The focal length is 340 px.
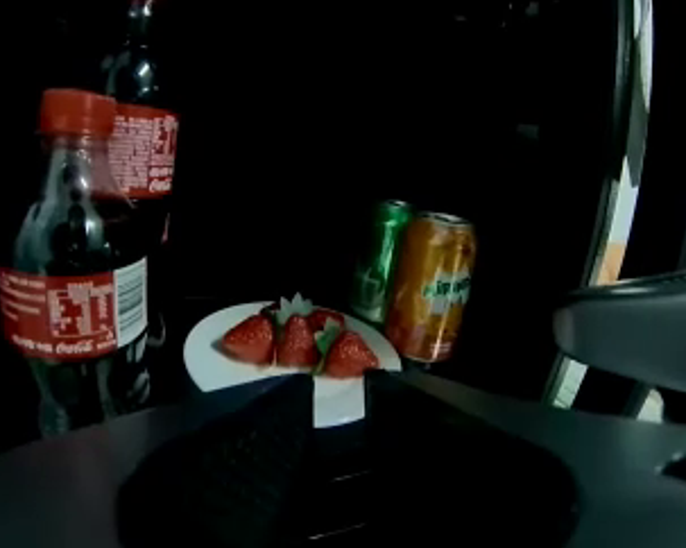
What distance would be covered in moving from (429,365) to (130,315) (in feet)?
0.72

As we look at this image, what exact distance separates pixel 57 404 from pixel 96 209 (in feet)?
0.27

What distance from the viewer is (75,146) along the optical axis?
9.5cm

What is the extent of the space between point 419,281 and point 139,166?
0.20m

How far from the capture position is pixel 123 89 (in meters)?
0.13

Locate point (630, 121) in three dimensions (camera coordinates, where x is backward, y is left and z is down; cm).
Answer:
(-17.2, -19.2, -9.0)

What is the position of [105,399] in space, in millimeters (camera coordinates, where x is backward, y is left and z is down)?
(-127, 98, 57)

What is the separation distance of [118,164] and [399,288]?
20.8cm

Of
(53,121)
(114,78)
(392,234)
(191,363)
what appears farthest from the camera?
(392,234)

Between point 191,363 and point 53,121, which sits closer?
point 53,121

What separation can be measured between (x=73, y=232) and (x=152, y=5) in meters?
0.13

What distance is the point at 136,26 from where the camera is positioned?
12.9 centimetres

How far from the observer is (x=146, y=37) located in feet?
0.44

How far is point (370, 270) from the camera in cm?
30.2

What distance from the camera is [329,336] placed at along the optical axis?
0.23 m

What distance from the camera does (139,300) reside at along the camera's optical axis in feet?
0.41

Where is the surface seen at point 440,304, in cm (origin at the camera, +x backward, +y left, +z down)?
(-25.2, -7.1, 2.4)

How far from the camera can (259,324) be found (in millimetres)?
231

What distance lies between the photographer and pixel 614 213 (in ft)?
0.64

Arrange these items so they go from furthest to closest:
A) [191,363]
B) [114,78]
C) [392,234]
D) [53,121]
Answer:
[392,234]
[191,363]
[114,78]
[53,121]

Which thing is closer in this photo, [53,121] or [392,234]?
[53,121]

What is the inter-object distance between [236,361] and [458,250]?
0.568 feet
